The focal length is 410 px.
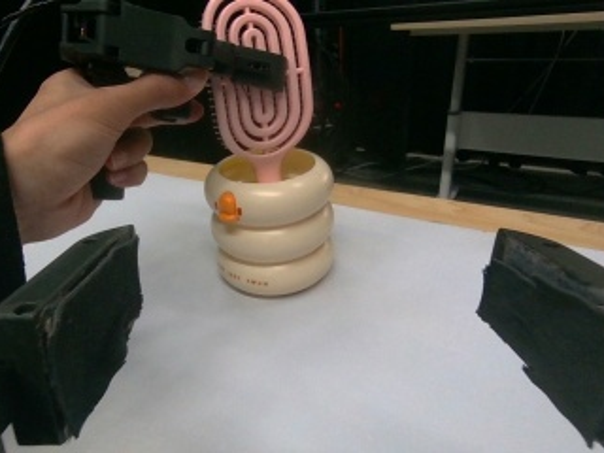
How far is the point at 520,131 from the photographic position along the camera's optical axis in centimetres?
157.6

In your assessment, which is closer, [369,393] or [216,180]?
[369,393]

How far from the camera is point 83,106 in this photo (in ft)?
0.71

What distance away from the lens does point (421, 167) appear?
6.894ft

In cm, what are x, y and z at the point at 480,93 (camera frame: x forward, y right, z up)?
(177.3, 74.1, 55.7)

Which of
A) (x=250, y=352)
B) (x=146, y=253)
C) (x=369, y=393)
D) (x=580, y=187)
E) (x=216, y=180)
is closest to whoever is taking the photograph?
(x=369, y=393)

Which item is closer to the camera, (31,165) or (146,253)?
(31,165)

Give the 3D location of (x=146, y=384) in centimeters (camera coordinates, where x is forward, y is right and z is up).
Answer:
(26.0, -10.2, -10.3)

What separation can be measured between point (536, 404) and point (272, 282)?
0.18 meters

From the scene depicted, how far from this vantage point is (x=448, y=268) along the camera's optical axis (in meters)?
0.36

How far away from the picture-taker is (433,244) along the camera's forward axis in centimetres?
39.3

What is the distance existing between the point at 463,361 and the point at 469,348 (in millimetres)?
13

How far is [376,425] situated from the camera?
0.762 ft

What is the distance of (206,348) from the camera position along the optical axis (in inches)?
11.27

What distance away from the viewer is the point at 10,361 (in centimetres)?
6.3

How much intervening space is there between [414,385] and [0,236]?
24.6cm

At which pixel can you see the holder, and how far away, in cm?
[272, 227], 30.1 cm

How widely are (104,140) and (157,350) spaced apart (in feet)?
0.50
